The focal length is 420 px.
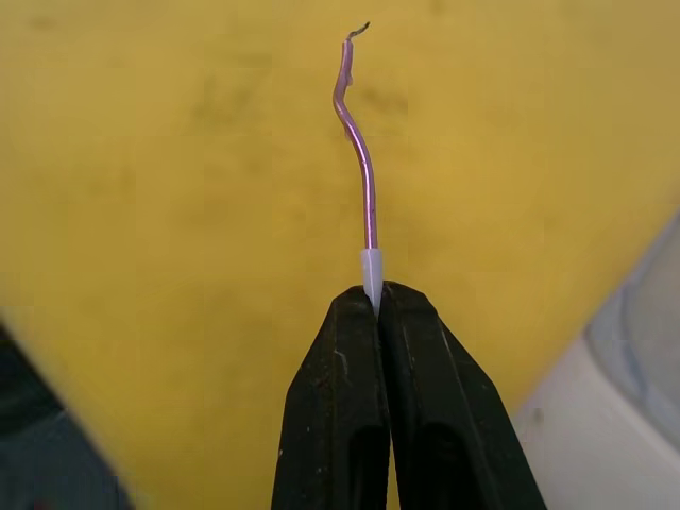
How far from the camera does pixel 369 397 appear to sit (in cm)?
6.1

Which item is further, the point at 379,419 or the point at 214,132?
the point at 214,132

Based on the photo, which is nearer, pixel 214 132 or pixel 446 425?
pixel 446 425

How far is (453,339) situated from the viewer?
75mm

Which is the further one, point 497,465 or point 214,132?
point 214,132

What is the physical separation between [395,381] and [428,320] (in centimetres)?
1.4

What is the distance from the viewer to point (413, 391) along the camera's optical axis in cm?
6.3

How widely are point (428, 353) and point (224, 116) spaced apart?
0.104 meters

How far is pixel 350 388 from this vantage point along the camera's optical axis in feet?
0.207

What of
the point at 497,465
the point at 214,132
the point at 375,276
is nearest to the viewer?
the point at 497,465

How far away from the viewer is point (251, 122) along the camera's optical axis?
0.440 feet

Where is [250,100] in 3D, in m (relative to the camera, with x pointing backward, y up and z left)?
(-0.136, 0.051, 0.030)

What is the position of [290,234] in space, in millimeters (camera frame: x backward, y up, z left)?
(-121, 6, 14)

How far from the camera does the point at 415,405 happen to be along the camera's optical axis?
0.061m

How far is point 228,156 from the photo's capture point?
0.429 feet

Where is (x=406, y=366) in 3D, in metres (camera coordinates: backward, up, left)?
(-0.067, -0.018, -0.011)

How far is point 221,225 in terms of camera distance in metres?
0.122

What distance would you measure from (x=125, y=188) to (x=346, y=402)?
10.1 cm

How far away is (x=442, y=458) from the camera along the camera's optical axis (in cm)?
5.9

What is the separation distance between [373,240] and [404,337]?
0.112ft

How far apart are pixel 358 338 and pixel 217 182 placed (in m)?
0.078

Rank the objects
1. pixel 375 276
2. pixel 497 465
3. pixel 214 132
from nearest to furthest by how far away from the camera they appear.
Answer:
pixel 497 465 → pixel 375 276 → pixel 214 132
